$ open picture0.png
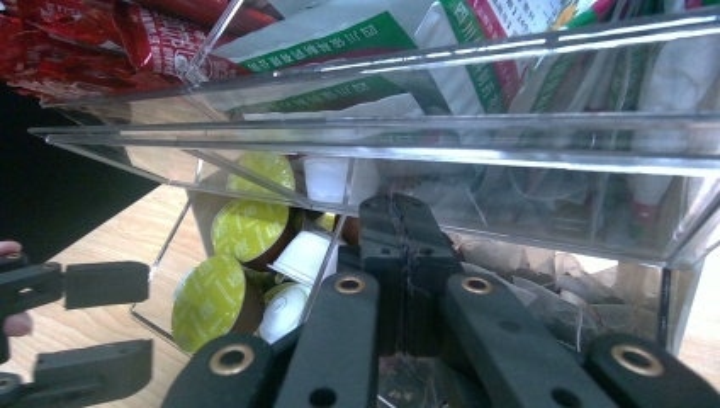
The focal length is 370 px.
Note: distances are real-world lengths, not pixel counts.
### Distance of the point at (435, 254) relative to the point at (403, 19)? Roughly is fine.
6 cm.

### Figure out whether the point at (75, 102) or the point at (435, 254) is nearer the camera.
The point at (435, 254).

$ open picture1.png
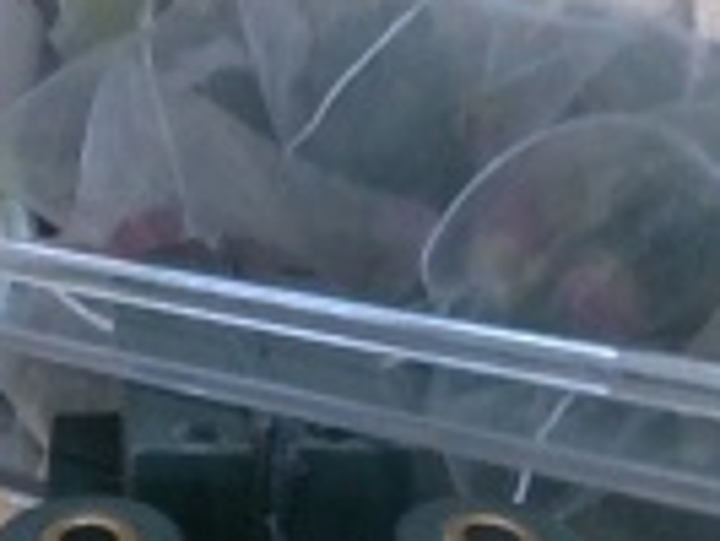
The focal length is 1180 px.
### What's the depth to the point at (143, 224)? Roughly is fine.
16 cm.

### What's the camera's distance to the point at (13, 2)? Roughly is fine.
19 cm.

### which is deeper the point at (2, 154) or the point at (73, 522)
The point at (2, 154).

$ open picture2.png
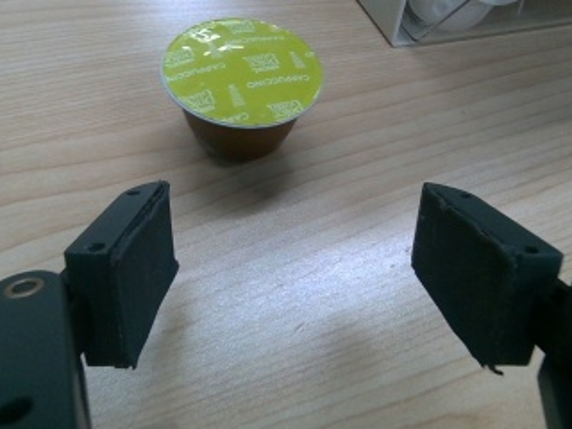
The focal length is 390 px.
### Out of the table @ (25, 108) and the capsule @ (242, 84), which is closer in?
The capsule.

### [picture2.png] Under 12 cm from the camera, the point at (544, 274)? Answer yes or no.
Yes.

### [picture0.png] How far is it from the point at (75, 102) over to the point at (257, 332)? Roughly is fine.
14 cm.

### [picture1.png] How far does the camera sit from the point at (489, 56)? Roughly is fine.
17 cm.

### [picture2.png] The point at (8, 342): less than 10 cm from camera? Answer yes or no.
Yes.

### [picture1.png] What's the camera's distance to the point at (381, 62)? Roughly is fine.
17 cm.

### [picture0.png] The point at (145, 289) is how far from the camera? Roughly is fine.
22 cm.

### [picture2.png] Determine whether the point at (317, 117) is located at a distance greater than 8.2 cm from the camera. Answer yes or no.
Yes.

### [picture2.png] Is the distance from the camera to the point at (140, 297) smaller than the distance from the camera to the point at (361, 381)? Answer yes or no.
Yes.

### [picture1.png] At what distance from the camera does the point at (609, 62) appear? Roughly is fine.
17 cm.

